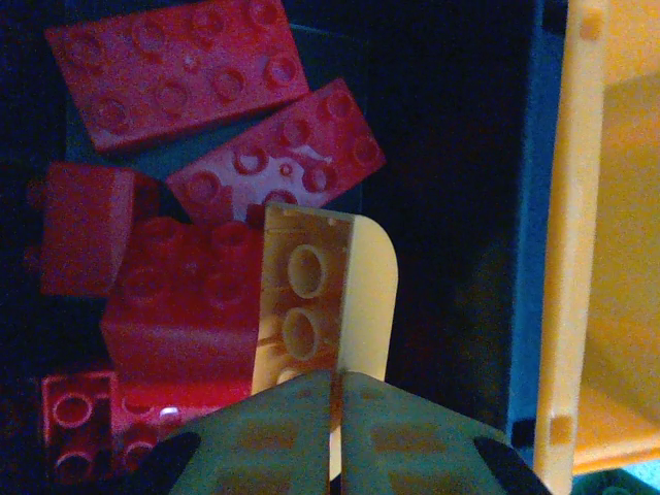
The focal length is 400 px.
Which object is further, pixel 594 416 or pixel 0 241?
pixel 594 416

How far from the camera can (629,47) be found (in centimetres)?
15.2

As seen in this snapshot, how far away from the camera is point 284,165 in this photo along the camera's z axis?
0.398 feet

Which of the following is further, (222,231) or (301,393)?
(222,231)

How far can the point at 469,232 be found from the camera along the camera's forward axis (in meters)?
0.096

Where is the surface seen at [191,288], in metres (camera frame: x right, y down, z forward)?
(-0.032, 0.009, 0.092)

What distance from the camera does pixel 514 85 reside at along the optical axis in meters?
0.084

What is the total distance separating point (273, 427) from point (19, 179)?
7.8 centimetres

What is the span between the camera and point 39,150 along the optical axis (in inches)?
3.88

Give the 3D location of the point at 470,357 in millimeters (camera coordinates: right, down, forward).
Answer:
(33, 26, 95)

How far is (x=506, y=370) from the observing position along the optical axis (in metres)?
0.085

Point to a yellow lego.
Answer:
[328, 294]

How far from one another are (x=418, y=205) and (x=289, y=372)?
0.194 feet

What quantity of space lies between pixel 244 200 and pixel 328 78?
58mm

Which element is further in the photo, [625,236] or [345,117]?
[625,236]

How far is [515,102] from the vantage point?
0.084 meters

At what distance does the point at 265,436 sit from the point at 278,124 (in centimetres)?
8.8

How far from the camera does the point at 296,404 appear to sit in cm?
7.3
